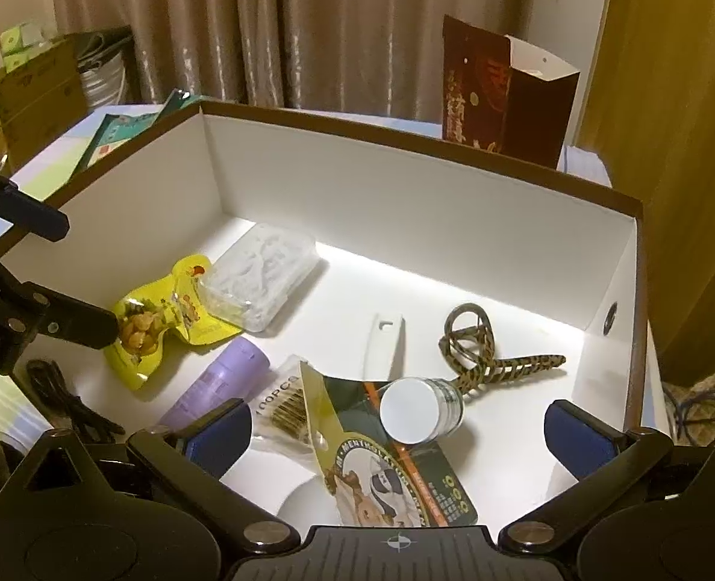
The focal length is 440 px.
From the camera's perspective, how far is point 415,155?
0.880 ft

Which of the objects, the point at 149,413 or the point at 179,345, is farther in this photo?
the point at 179,345

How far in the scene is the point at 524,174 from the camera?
0.241 meters

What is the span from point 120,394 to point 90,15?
1848 mm

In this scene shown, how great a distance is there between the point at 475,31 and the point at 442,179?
14.0cm

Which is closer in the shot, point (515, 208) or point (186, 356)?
point (515, 208)

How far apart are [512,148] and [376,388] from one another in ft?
0.764

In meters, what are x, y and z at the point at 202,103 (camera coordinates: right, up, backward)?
(-0.128, 0.151, -0.330)

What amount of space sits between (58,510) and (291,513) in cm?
17.6

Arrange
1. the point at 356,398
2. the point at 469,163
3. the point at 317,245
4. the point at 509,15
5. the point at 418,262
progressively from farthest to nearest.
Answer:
the point at 509,15 → the point at 317,245 → the point at 418,262 → the point at 469,163 → the point at 356,398

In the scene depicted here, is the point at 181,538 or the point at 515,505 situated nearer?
the point at 181,538

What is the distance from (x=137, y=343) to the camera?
0.278 meters

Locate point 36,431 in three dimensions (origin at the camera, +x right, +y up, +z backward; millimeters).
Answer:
(-229, -97, -248)

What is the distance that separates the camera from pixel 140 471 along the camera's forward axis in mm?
78

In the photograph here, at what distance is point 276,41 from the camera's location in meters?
1.225

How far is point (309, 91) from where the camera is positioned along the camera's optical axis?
4.496ft

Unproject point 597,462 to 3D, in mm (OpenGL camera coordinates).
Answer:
(57, -42, -92)

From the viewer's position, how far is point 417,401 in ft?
0.645

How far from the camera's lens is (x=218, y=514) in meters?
0.062

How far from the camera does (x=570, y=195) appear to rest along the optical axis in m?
0.232

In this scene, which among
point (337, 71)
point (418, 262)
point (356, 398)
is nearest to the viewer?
point (356, 398)

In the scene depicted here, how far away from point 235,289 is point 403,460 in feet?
0.550

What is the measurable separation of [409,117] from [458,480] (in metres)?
1.317
